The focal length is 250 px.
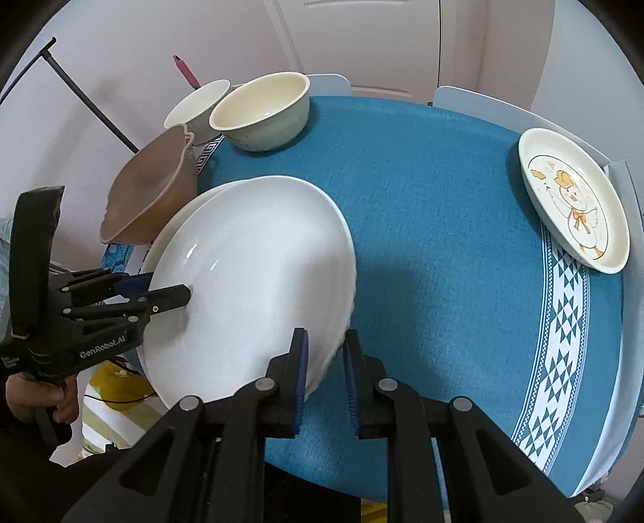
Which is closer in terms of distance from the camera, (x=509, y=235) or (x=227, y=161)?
(x=509, y=235)

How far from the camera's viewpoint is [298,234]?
13.8 centimetres

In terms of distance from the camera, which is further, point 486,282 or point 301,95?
point 301,95

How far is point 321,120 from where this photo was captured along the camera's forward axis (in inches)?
9.36

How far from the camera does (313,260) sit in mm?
132

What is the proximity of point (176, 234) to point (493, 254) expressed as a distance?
24.1cm

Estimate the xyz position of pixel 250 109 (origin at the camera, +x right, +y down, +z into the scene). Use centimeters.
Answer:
(-8.6, -19.5, 23.9)

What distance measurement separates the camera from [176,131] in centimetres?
22.3

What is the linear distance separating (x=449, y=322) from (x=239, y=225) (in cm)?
15.6

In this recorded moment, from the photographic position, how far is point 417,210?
178 mm

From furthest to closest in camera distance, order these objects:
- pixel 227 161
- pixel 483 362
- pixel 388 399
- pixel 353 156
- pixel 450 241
pixel 227 161 > pixel 353 156 > pixel 450 241 > pixel 483 362 > pixel 388 399

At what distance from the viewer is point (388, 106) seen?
0.732 feet

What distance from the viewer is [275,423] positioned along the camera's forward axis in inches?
2.46

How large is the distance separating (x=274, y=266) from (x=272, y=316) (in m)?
0.030

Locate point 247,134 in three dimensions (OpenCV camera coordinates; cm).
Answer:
(-6.9, -13.0, 19.8)

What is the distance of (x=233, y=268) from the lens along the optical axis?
6.18 inches

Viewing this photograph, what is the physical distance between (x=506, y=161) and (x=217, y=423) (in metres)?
0.284
